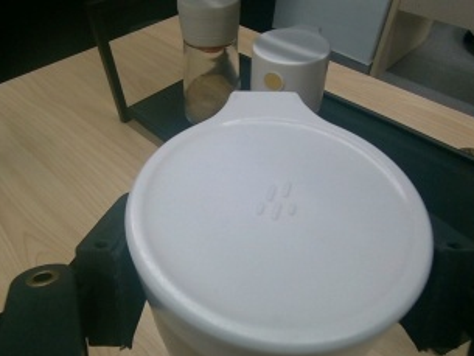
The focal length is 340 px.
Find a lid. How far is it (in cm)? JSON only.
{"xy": [209, 16], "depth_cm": 30.1}
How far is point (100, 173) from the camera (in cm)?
38.8
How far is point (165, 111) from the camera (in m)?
0.45
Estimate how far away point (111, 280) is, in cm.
6.8
